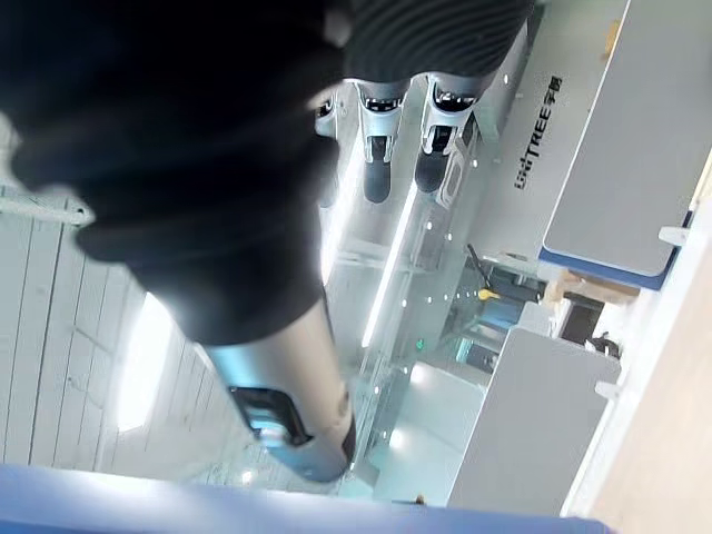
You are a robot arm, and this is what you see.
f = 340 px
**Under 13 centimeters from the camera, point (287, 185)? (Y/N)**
Y

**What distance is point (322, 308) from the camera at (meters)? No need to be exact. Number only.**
0.08

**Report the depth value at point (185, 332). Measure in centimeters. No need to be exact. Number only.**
7

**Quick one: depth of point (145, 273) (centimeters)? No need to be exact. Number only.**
6

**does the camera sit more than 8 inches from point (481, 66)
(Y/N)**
N

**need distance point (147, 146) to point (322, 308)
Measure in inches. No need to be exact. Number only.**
2

